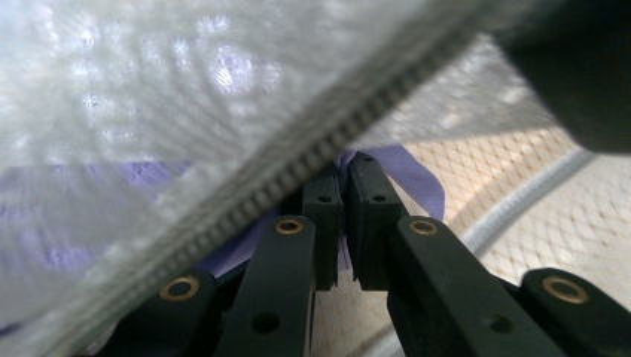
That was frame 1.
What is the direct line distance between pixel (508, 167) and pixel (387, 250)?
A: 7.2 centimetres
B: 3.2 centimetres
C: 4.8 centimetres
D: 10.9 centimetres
D: 10.9 centimetres
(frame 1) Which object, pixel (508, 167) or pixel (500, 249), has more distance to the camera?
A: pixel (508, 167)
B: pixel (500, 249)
A: pixel (508, 167)
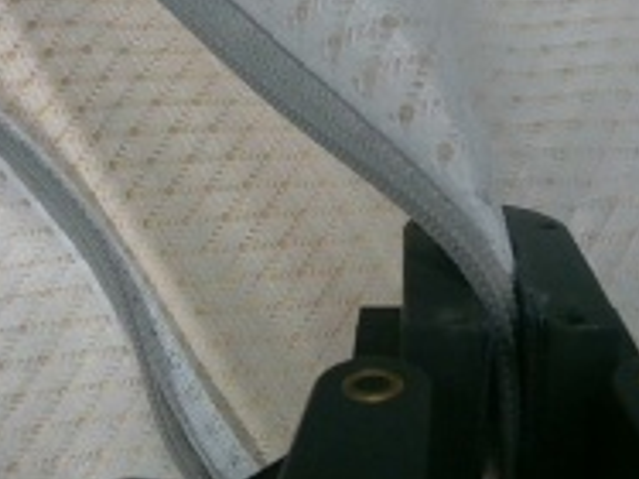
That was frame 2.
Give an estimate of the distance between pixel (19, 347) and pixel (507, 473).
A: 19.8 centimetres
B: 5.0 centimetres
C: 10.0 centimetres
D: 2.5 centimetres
C: 10.0 centimetres
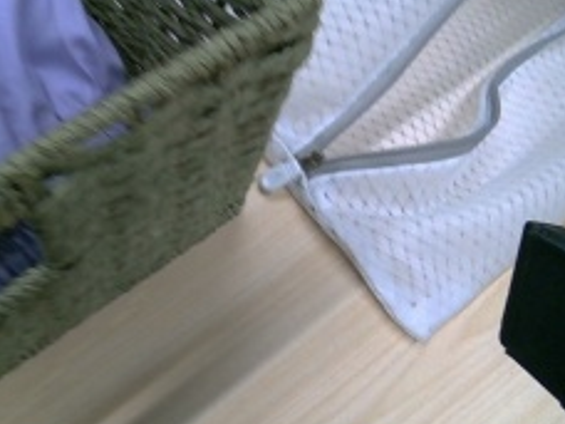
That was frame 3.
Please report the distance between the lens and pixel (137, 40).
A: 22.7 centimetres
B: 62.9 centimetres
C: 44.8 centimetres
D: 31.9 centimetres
A: 22.7 centimetres
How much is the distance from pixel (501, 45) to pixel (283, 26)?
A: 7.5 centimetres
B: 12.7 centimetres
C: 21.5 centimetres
C: 21.5 centimetres
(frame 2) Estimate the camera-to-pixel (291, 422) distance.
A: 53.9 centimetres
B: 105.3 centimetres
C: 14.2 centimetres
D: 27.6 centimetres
C: 14.2 centimetres
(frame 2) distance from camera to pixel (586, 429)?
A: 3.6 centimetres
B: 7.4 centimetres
B: 7.4 centimetres
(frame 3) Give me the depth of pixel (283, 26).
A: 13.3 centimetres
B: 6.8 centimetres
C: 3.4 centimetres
A: 13.3 centimetres
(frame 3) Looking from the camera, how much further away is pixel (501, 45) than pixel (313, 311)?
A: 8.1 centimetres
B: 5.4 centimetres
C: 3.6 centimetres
A: 8.1 centimetres
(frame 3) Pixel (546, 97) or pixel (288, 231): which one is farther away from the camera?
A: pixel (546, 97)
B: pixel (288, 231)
A: pixel (546, 97)
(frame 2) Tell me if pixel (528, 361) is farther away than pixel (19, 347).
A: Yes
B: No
B: No
